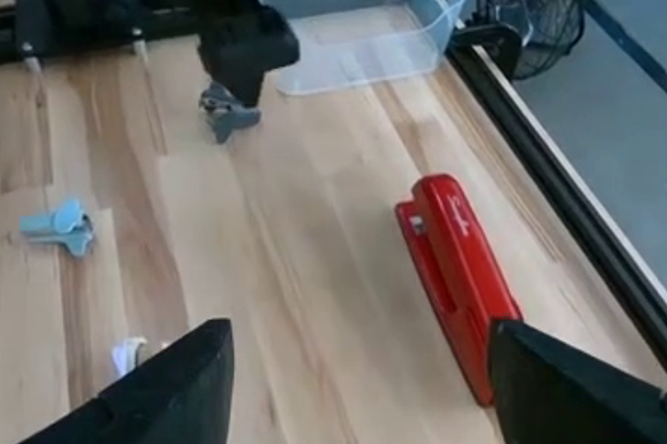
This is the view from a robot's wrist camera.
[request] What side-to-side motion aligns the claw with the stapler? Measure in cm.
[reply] Right 9.8 centimetres.
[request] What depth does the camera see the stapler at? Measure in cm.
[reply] Approx. 40.8 centimetres.
